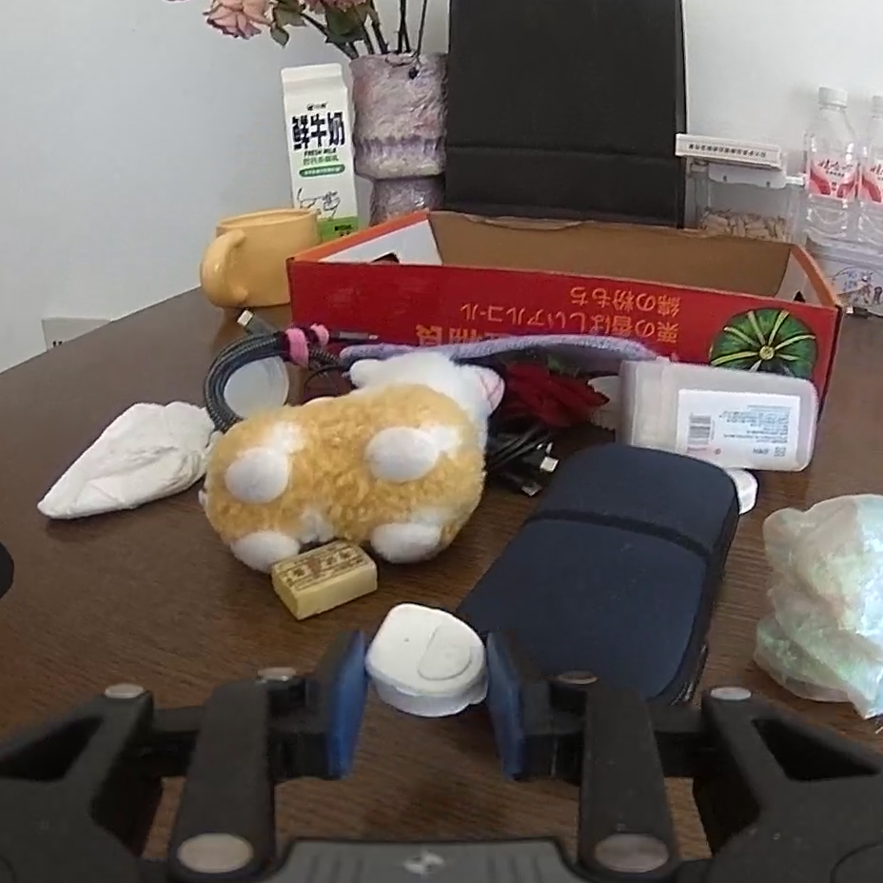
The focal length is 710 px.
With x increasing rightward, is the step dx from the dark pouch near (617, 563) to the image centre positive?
no
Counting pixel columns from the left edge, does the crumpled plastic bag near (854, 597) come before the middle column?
no
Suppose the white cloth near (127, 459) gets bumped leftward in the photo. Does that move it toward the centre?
no
